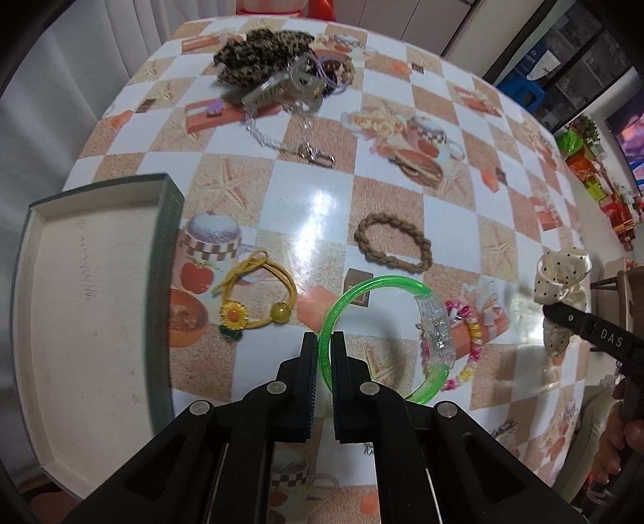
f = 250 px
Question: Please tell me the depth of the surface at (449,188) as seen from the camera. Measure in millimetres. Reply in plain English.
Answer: About 215 mm.

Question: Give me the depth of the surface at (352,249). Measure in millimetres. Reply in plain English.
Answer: Estimated at 185 mm.

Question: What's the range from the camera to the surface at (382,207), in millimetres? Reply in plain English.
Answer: Roughly 196 mm.

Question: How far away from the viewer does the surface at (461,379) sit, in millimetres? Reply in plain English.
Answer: Roughly 177 mm.

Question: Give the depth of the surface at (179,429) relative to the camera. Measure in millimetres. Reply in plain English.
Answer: Approximately 49 mm.

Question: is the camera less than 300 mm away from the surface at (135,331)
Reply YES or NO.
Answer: YES

